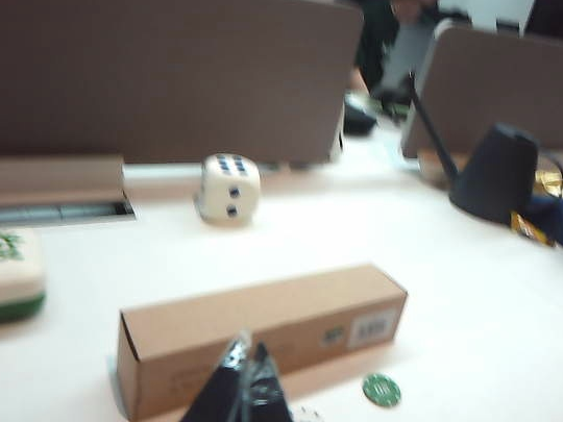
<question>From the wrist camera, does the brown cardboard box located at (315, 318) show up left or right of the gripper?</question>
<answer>Right</answer>
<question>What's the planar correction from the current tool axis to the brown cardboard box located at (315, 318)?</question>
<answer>Right 29 mm / down 261 mm</answer>
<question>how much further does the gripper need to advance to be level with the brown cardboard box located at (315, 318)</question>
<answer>264 mm</answer>
